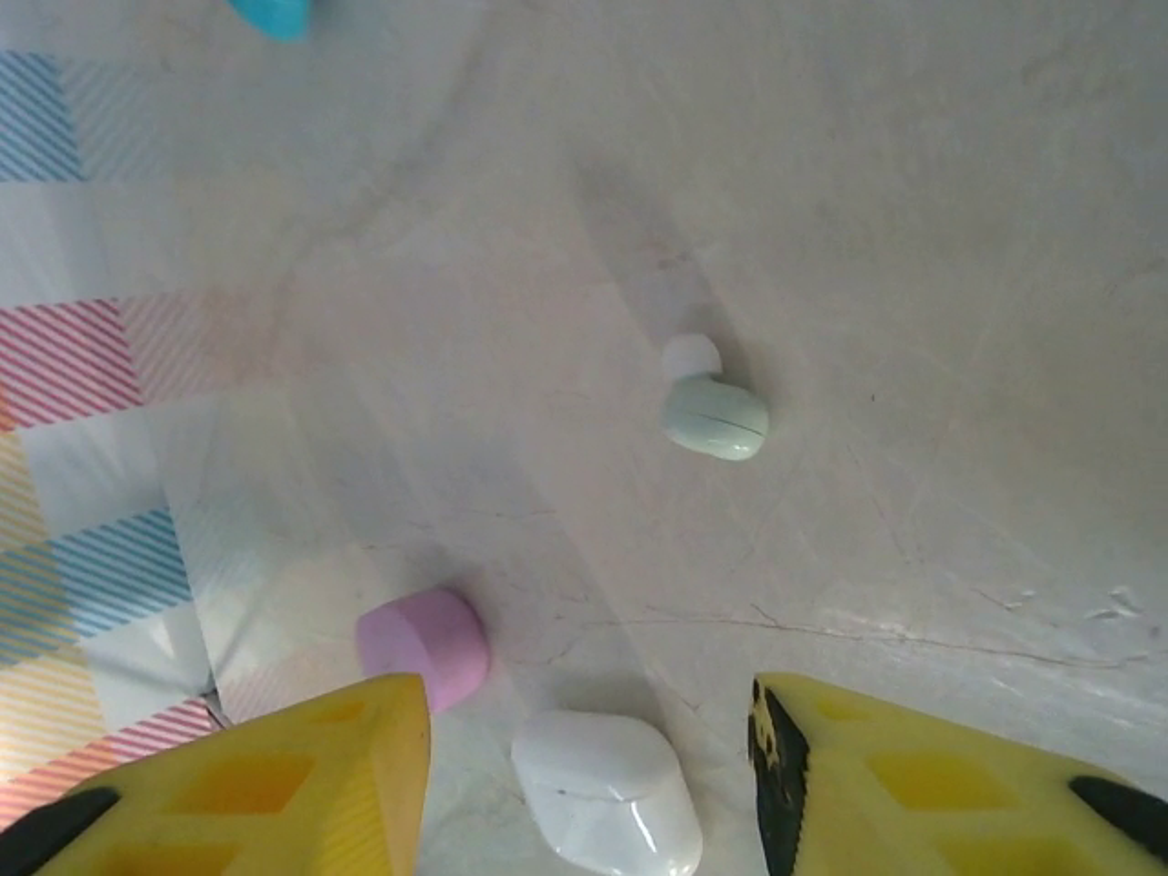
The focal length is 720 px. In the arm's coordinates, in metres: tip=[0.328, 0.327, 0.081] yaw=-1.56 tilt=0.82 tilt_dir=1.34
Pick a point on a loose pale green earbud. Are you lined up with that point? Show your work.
Loose pale green earbud: pixel (712, 413)
Where the gripper would land if it went straight down: (839, 551)
Gap right in the picture ≈ -0.022 m
Gap up in the picture ≈ 0.026 m
Picture right, in the arm's axes = (cos(yaw), sin(yaw)) = (cos(-1.56), sin(-1.56)) = (0.011, -1.000)
Picture up, in the arm's axes = (-sin(yaw), cos(yaw)) = (1.000, 0.011)
Move = gap right * picture right + gap up * picture up = -0.022 * (0.011, -1.000) + 0.026 * (1.000, 0.011) = (0.026, 0.022) m
New position = tip + move = (0.328, 0.327) + (0.026, 0.022) = (0.354, 0.349) m
Length of the move = sqrt(0.026^2 + 0.022^2) = 0.034 m
Lined up (within 0.02 m)? 0.034 >= 0.02, so no
